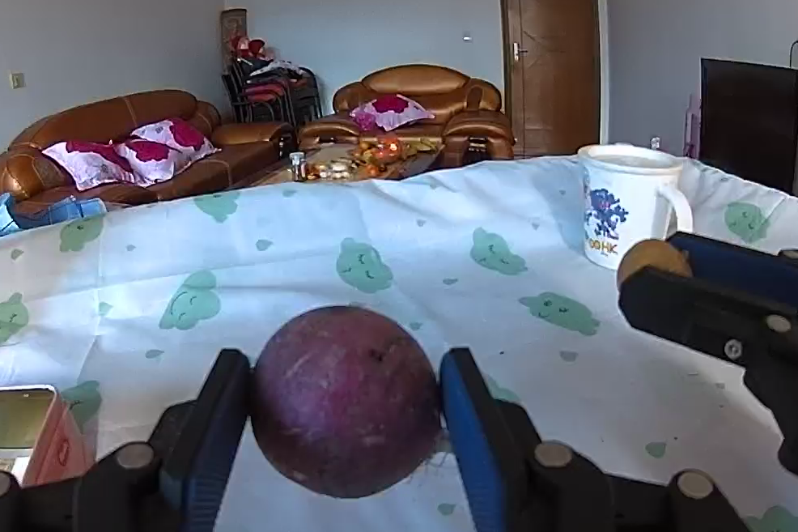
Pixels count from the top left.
A grasp on the dark fruit at [347, 391] requires a jaw opening of about 4 centimeters.
The dark fruit at [347, 391] has a depth from the camera of 10 centimeters.
